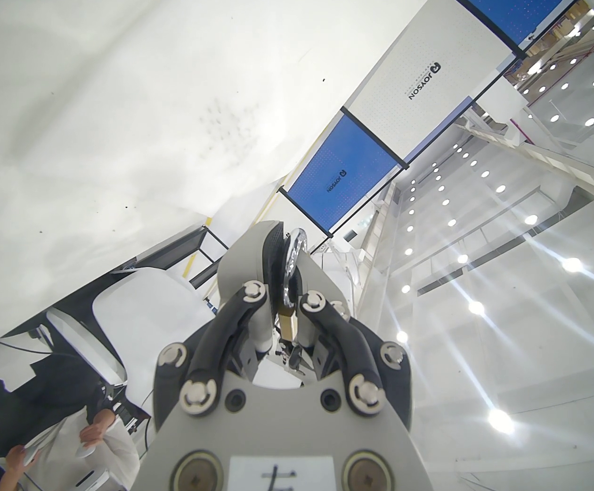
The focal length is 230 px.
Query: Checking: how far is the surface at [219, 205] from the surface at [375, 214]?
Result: 423 in
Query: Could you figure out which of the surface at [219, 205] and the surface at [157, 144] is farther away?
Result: the surface at [219, 205]
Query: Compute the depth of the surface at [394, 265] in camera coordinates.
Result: 376 in
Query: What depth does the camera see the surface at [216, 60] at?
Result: 7 in
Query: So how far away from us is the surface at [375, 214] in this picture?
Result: 410 in
